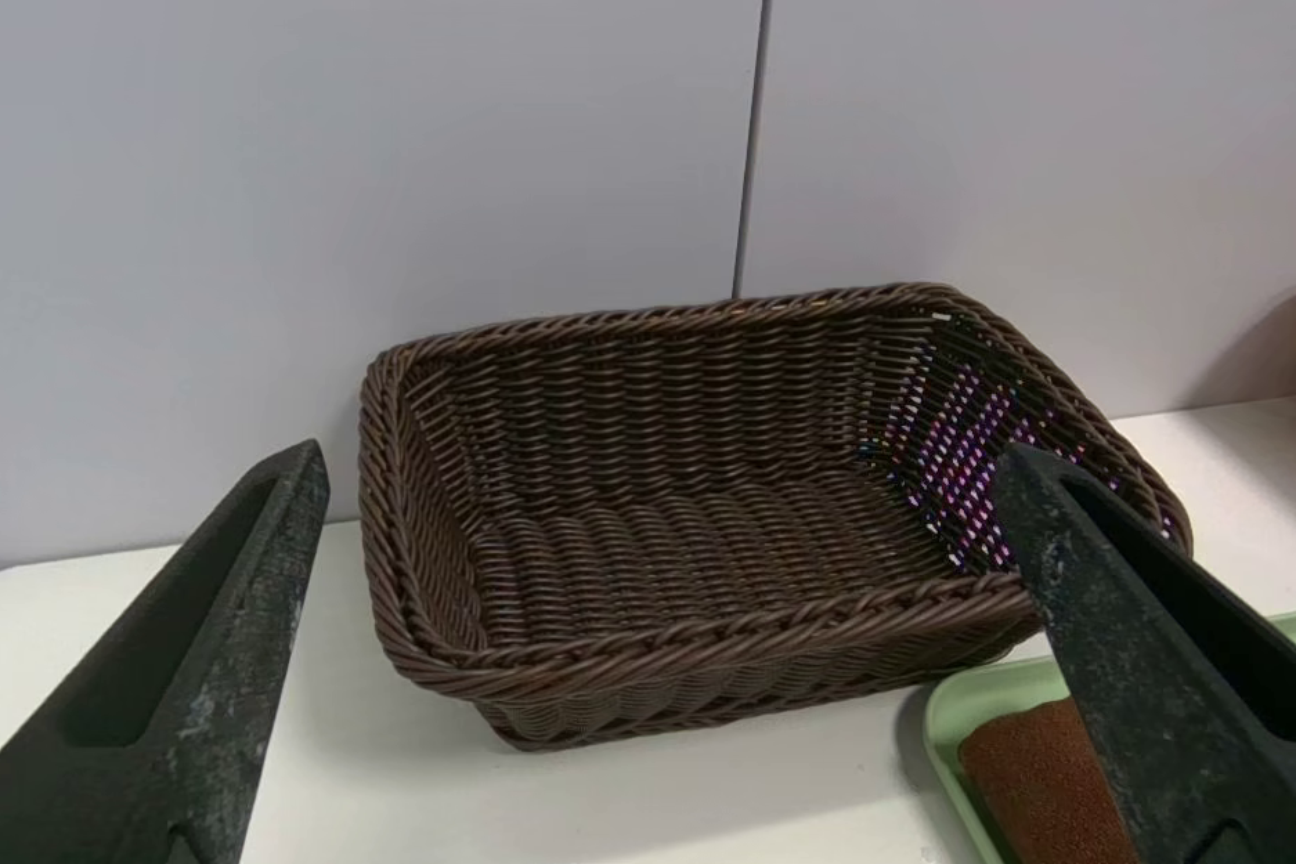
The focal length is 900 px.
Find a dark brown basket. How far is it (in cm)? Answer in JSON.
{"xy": [682, 534], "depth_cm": 45.0}
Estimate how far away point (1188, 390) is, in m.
0.535
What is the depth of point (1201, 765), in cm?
7.9
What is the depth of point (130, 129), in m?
0.337
